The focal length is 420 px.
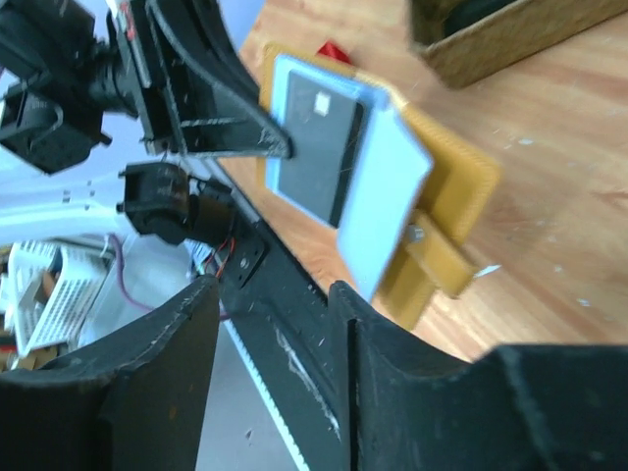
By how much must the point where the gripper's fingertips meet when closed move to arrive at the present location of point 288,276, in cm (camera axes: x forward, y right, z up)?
(32.9, -1.4, -2.9)

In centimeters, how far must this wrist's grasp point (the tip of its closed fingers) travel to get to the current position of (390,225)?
7.3

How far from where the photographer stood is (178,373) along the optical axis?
9.9 cm

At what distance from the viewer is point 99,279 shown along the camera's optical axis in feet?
2.806

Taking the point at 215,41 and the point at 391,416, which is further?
the point at 215,41

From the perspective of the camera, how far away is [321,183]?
0.254 meters

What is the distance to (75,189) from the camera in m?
0.457

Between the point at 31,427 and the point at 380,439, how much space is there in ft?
0.162

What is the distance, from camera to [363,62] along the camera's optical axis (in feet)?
1.549

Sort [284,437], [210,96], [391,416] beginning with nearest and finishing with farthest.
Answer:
1. [391,416]
2. [210,96]
3. [284,437]

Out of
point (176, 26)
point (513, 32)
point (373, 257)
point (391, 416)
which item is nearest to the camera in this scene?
point (391, 416)

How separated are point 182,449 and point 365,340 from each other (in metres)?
0.056

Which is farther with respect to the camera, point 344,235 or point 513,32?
point 513,32

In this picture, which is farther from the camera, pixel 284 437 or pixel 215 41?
pixel 284 437

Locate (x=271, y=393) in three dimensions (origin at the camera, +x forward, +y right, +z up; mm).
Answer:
(449, -46, -169)

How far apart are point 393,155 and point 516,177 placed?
0.584 feet

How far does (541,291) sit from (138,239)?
0.698 meters

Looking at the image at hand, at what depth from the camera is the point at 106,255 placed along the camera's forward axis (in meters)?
0.845

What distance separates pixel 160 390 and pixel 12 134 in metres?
0.342

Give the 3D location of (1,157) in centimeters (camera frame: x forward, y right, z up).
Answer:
(34.7, -27.2, 6.8)

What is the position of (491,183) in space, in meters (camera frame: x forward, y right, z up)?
(0.172, 0.071, 0.021)

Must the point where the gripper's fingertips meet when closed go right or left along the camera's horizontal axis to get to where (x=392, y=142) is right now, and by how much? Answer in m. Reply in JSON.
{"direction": "right", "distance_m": 0.050}

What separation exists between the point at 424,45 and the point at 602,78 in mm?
134

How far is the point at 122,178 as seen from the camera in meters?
0.474

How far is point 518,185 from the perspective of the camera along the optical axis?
12.77 inches

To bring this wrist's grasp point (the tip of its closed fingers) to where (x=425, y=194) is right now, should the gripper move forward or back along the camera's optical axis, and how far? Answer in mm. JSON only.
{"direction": "forward", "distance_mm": 46}

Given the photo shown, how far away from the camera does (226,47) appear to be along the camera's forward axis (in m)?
0.269
